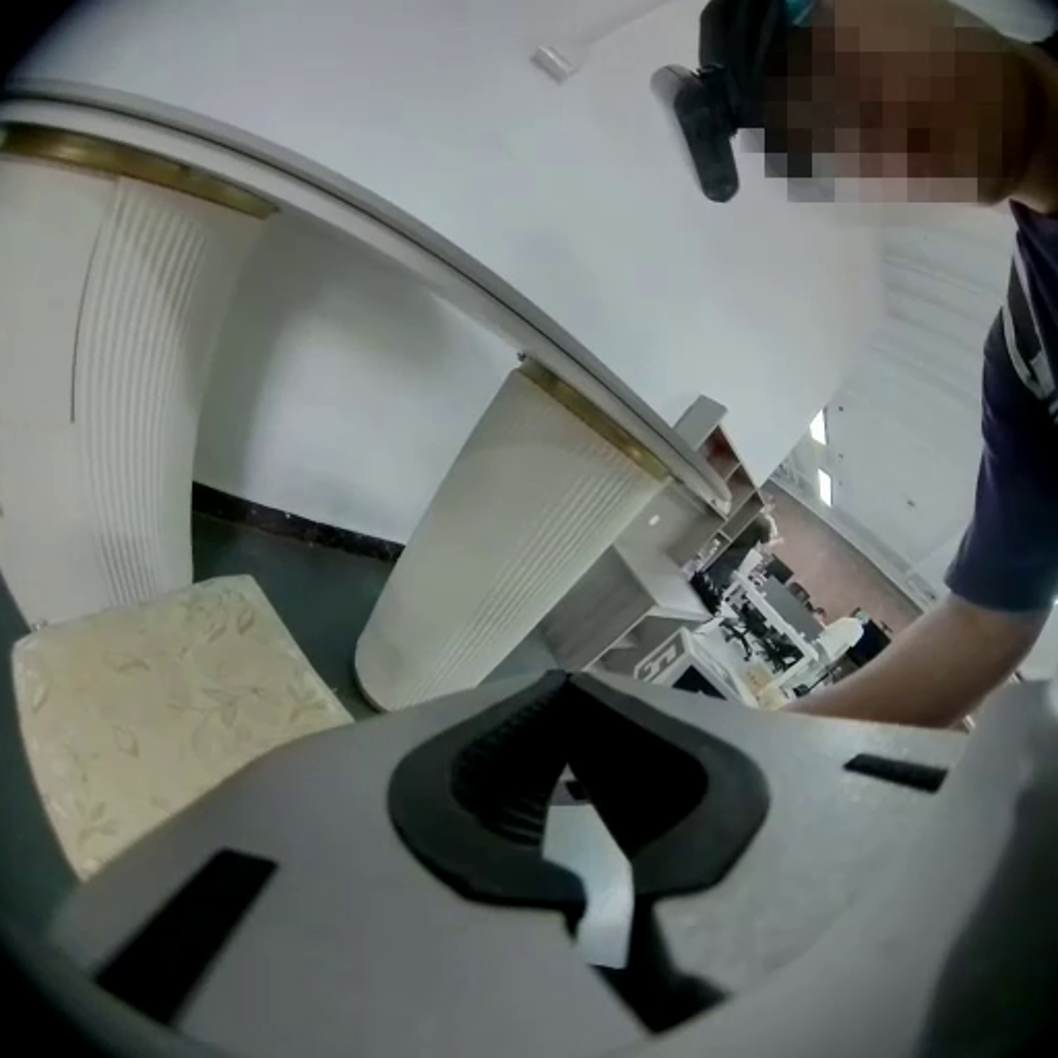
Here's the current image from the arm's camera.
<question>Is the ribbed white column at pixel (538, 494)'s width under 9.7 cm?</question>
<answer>No.</answer>
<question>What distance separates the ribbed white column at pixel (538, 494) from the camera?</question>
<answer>Roughly 16.0 in from the viewpoint.</answer>
